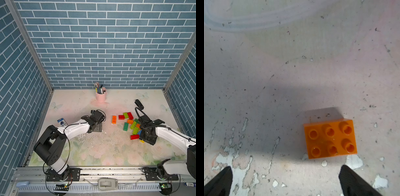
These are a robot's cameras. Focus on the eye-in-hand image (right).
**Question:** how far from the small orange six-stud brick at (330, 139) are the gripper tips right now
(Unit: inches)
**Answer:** 2 in

